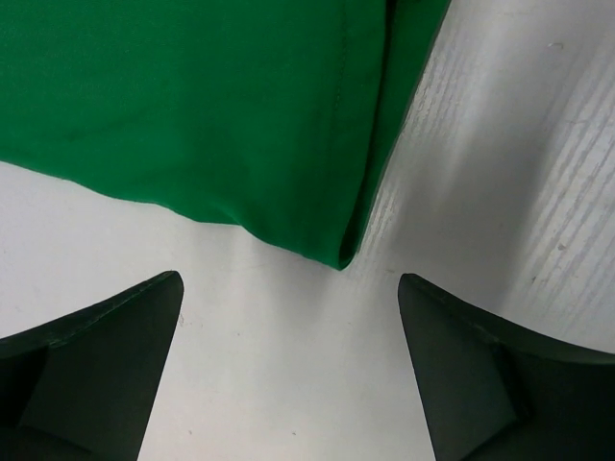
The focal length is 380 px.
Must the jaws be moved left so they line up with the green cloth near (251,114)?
Yes
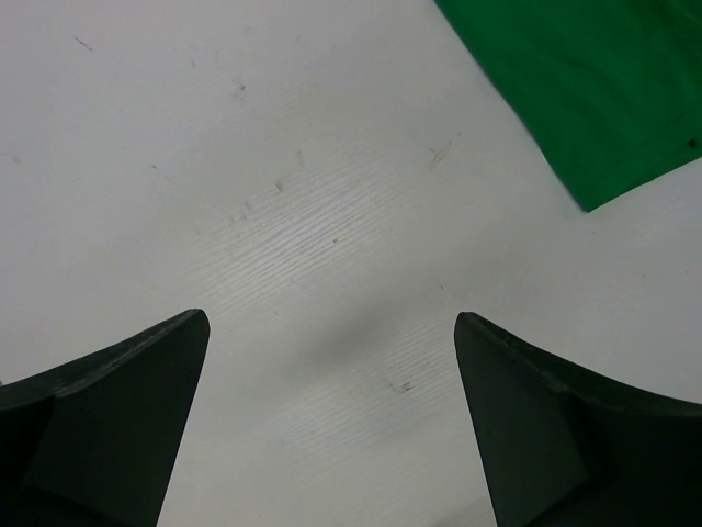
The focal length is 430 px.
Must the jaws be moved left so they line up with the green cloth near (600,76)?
No
